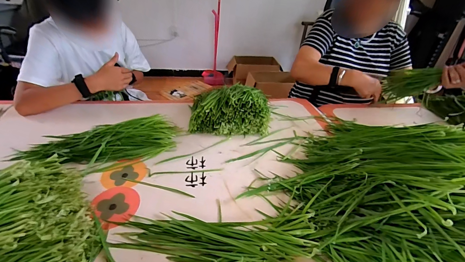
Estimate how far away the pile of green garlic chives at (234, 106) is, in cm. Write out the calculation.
Opposite edges: (191, 109), (270, 109)
True size: about 25.1 cm
Apparent size = 270 - 191 = 79 px
Focal length: about 240 px
Distance from the camera = focal length * true size / apparent size = 240 * 25.1 / 79 = 76.3 cm
